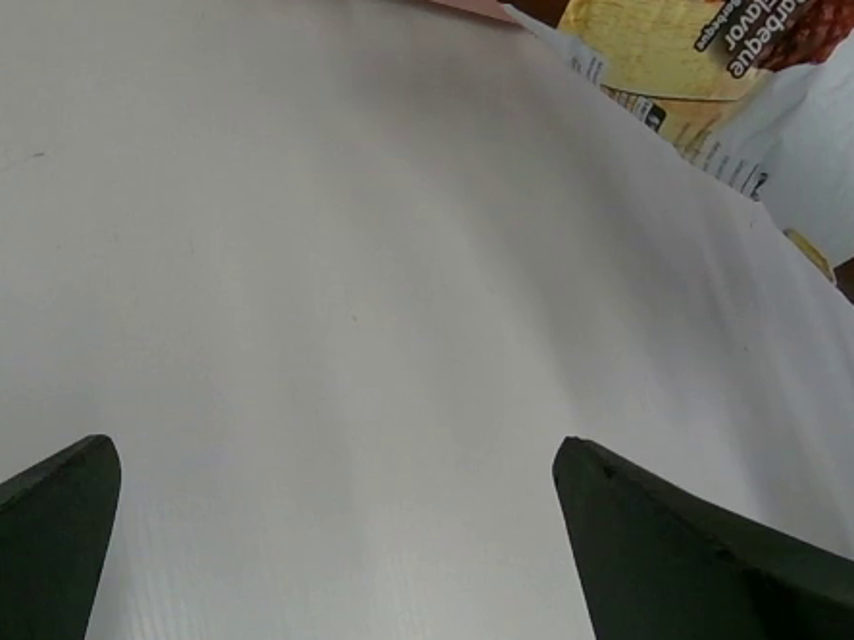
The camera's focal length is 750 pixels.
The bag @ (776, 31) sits 282 mm from the gripper's fingertips.
